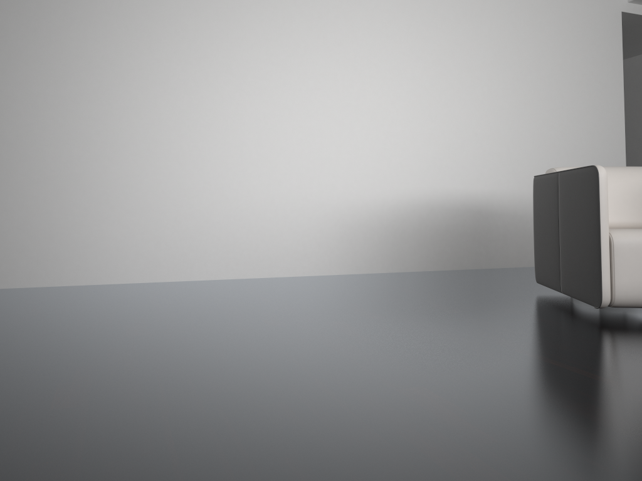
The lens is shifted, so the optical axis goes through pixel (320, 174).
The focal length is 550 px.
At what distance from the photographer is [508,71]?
4517 mm

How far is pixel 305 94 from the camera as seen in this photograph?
388cm

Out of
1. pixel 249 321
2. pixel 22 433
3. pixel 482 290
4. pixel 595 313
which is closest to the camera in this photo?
pixel 22 433

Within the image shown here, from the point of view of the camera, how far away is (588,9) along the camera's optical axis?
4.86m

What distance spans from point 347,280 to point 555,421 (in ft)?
7.93

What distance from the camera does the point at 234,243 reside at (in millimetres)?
3647

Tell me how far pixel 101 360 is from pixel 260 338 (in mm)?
540

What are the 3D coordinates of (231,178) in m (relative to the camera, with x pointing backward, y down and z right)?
(-3.66, 0.03, -0.60)

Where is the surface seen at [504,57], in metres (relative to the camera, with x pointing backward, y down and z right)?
(-4.51, -0.96, 1.50)

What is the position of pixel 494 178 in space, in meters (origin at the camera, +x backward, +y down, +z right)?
(-4.41, 0.03, 1.39)

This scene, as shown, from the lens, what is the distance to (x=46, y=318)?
232 centimetres

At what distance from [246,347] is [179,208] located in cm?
185

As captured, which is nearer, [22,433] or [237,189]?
[22,433]

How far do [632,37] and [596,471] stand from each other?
19.2 ft

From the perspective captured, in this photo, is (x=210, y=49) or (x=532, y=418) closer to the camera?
(x=532, y=418)

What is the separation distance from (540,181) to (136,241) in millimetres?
2418

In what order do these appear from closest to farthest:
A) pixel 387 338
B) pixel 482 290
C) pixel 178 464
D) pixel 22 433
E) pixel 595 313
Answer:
pixel 178 464
pixel 22 433
pixel 387 338
pixel 595 313
pixel 482 290

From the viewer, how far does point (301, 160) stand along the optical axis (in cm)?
384

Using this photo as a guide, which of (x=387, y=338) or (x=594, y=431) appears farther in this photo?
(x=387, y=338)

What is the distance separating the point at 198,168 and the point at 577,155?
3.21 meters

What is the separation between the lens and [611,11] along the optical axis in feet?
16.3

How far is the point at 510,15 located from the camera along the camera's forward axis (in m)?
4.56

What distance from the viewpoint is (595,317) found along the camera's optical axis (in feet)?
7.82
